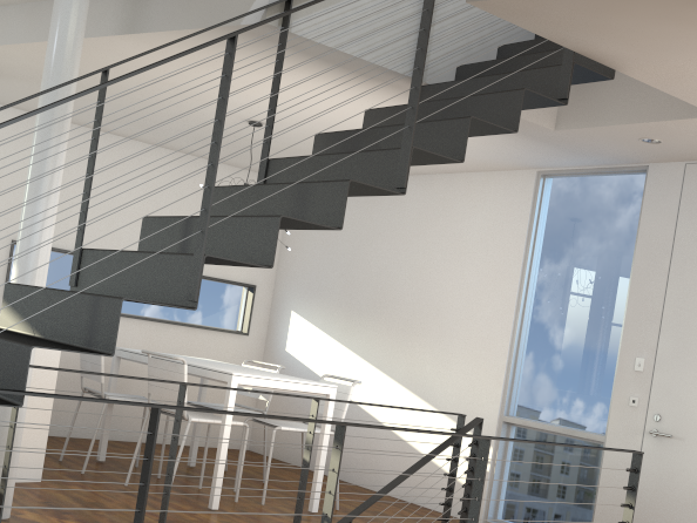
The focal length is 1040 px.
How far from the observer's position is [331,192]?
347cm

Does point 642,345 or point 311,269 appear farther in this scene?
point 311,269

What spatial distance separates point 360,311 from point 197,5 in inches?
134

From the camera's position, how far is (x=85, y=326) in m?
3.07

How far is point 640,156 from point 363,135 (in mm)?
2109

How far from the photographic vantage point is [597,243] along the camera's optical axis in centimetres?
607

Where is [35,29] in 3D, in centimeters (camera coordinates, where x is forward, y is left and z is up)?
(517, 154, 114)

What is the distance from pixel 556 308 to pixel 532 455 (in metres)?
0.89

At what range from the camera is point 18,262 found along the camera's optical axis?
4.39 metres

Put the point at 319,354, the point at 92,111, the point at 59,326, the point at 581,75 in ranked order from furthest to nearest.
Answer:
the point at 319,354
the point at 92,111
the point at 581,75
the point at 59,326

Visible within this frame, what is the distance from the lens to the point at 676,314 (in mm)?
5503

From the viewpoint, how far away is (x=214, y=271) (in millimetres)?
8049

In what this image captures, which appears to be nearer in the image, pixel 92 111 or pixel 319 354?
pixel 92 111

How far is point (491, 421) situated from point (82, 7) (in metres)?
3.43

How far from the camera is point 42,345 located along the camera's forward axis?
2.87 meters

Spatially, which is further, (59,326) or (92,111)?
(92,111)

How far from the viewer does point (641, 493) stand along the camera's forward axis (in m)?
5.46

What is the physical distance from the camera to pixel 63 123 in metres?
4.46

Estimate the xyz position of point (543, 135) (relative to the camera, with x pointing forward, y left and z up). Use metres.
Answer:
(5.53, -1.01, 0.65)

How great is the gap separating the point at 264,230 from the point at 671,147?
2842 millimetres

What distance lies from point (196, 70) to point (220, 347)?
329 cm

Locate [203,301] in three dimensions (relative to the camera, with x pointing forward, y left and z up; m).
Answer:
(8.09, 1.13, -0.32)

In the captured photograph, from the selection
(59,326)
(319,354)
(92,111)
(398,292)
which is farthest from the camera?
(319,354)
